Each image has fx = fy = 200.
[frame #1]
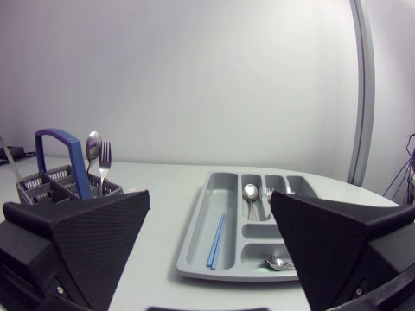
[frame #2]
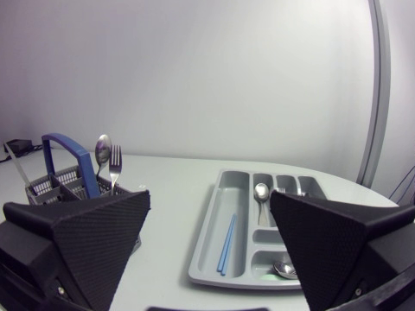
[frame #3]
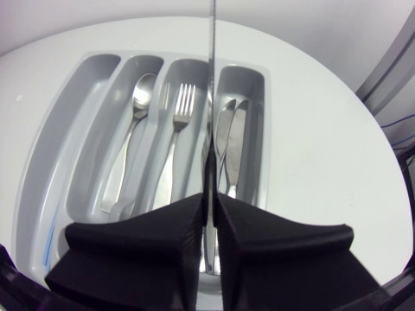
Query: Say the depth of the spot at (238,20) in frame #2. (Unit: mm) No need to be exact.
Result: ~624 millimetres
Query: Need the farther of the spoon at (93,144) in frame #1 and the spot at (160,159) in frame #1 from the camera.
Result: the spot at (160,159) in frame #1
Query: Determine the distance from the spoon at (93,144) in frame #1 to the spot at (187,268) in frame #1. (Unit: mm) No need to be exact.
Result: ~266 millimetres
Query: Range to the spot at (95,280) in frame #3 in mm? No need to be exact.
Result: ~38 millimetres
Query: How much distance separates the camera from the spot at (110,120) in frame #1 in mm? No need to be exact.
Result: ~781 millimetres
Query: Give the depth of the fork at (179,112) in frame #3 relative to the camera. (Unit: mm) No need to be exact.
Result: ~251 millimetres
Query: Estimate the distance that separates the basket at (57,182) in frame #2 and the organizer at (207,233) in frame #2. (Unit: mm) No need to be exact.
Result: ~320 millimetres
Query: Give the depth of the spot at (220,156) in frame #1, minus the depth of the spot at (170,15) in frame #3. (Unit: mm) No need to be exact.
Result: 415 millimetres
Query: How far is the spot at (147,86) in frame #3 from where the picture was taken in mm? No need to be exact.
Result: ~254 millimetres
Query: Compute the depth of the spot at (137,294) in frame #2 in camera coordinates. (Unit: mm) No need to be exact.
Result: ~230 millimetres
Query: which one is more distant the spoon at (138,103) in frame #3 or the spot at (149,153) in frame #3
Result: the spoon at (138,103) in frame #3
